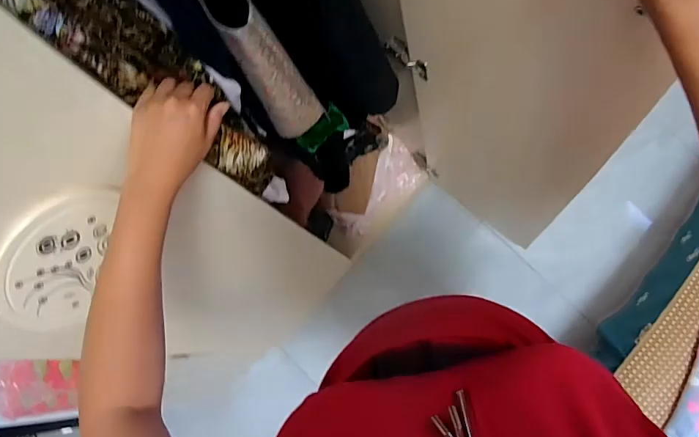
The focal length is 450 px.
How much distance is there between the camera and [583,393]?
0.256m

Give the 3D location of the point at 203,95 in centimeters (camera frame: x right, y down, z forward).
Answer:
(-15.0, -12.4, 42.9)

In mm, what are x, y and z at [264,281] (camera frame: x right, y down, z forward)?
(-188, 136, 968)

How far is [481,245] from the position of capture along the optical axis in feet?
4.721

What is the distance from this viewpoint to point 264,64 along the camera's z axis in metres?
0.523

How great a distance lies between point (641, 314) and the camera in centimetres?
106.3

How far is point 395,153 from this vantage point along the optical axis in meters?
1.401

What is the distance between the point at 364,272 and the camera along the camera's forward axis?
5.121ft

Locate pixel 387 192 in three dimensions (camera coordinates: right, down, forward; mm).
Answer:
(121, -83, 1428)

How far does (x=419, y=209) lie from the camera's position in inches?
58.40

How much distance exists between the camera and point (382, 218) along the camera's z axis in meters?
1.478

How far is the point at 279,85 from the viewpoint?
566mm

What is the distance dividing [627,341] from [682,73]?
106.1 centimetres

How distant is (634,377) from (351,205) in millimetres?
883
